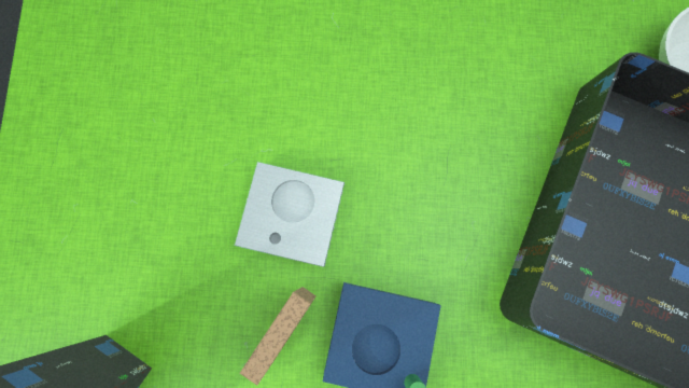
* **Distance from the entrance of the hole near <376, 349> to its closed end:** 0.9 centimetres
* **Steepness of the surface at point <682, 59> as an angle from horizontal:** 0 deg
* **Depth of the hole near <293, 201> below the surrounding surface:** 0.8 centimetres
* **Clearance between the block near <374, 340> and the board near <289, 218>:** 2.2 centimetres
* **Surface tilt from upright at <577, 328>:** 90 deg
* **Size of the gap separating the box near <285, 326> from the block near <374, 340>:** 2.1 centimetres
